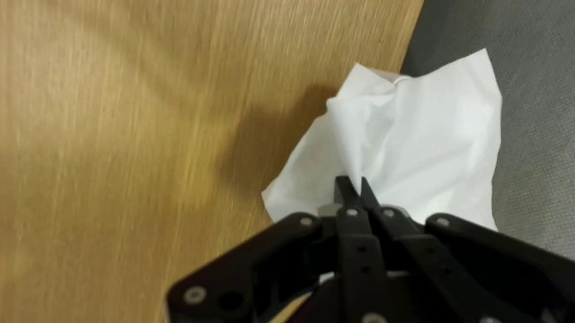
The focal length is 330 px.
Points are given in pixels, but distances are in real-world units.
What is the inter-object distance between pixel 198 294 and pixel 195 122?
149mm

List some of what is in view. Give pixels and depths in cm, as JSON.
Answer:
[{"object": "white tissue", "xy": [418, 143], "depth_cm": 17.7}]

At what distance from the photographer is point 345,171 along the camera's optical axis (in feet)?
0.575

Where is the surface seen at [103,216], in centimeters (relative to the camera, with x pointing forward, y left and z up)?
(21.9, 12.4, -3.6)

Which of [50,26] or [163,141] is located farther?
[163,141]

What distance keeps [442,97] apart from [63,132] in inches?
8.53

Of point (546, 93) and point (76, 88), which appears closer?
point (76, 88)

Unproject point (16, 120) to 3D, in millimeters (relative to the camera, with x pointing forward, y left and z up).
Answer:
(185, 153, 24)

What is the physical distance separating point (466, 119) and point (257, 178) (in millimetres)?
142

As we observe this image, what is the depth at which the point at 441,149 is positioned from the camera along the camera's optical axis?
0.592ft

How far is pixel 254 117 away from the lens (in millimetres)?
227

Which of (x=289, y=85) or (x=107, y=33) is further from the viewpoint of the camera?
(x=289, y=85)

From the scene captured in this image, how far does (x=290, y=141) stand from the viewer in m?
0.243

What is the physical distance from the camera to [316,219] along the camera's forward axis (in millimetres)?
122

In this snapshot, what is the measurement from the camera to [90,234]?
0.220 meters

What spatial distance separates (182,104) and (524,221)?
25.6 cm

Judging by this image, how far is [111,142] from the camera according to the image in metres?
0.204

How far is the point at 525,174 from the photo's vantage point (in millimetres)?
246
